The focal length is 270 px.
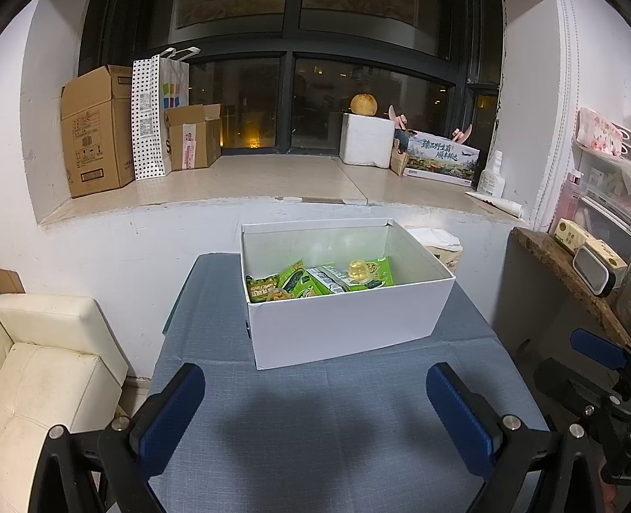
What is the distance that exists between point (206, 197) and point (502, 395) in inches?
26.01

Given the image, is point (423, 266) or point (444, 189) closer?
point (423, 266)

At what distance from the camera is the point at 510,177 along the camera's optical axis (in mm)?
697

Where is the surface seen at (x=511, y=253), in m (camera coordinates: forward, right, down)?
(0.680, 0.608, -0.028)

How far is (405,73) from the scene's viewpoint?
0.872 meters

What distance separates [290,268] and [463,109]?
1.037m

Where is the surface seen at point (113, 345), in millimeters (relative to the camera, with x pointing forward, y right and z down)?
(660, -656, 267)

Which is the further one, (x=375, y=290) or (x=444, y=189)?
(x=444, y=189)

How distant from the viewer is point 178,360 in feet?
1.073

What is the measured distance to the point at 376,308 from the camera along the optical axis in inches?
12.70

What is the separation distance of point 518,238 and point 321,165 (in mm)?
637

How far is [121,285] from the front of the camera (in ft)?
1.918

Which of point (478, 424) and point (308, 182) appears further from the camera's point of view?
point (308, 182)

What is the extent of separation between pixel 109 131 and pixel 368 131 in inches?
31.45

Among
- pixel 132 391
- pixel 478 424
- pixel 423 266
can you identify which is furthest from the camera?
pixel 132 391

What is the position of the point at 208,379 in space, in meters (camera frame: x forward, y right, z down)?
(0.309, -0.142, 0.159)

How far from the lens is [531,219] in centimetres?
62.7

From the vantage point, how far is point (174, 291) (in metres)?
0.617

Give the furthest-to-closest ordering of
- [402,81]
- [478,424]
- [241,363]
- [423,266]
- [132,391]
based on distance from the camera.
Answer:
[402,81], [132,391], [423,266], [241,363], [478,424]

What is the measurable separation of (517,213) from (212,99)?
3.719 ft

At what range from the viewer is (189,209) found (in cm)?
52.2

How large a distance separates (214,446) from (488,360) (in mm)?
427

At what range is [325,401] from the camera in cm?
29.9
